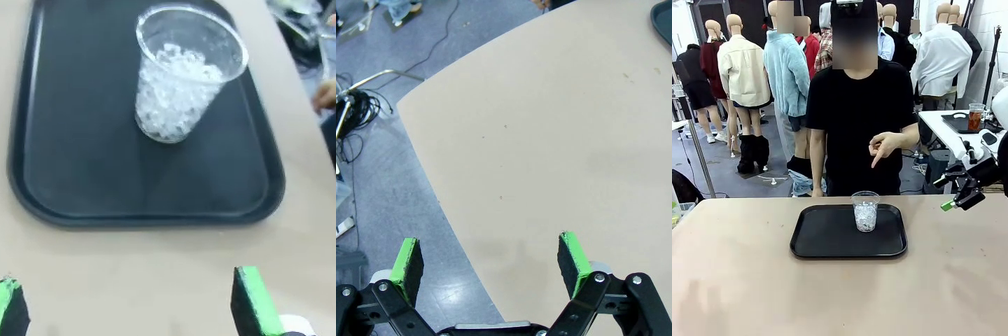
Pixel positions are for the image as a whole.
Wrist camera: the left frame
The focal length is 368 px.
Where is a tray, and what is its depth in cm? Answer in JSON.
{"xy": [66, 152], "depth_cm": 34.5}
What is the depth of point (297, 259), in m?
0.33
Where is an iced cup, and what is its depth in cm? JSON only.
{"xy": [182, 77], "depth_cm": 28.6}
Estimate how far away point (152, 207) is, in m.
0.33
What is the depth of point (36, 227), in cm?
30.8
